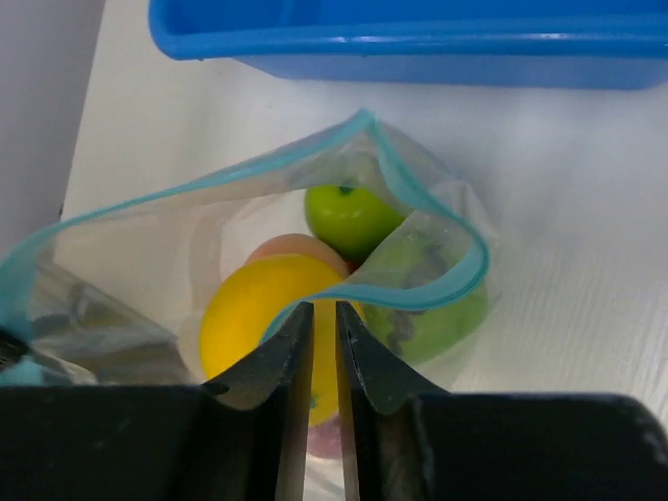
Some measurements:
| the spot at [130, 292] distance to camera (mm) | 485 |
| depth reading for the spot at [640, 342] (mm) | 256 |
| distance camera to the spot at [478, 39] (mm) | 195 |
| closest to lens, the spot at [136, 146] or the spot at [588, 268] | spot at [588, 268] |
